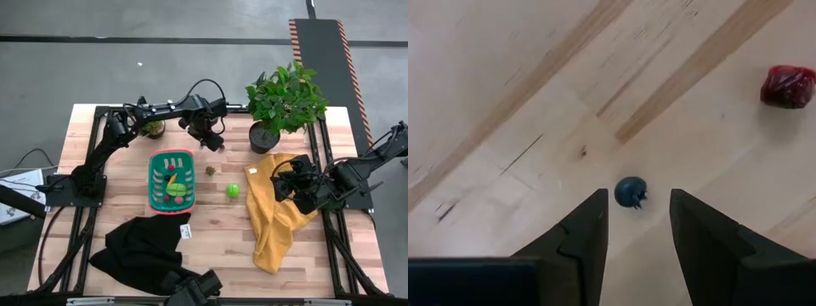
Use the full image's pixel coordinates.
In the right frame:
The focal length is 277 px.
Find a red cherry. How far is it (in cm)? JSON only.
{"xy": [788, 87], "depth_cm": 11.0}
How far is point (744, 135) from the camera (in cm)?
13.2
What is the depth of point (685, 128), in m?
0.13
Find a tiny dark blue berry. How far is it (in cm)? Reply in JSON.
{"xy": [631, 191], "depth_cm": 12.6}
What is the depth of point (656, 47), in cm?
11.7
